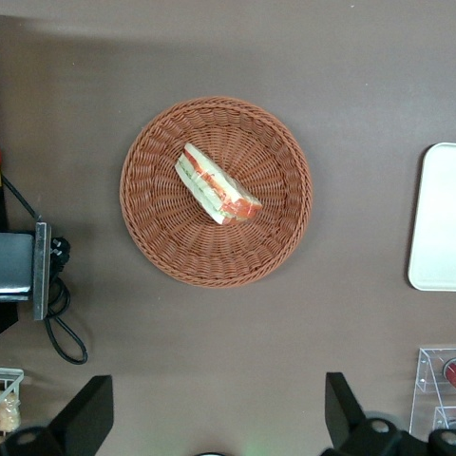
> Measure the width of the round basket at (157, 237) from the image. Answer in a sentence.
The real-world width of the round basket at (157, 237) is close to 294 millimetres.
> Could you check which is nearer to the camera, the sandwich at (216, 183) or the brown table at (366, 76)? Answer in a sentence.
Between the brown table at (366, 76) and the sandwich at (216, 183), the nearer to the camera turns out to be the sandwich.
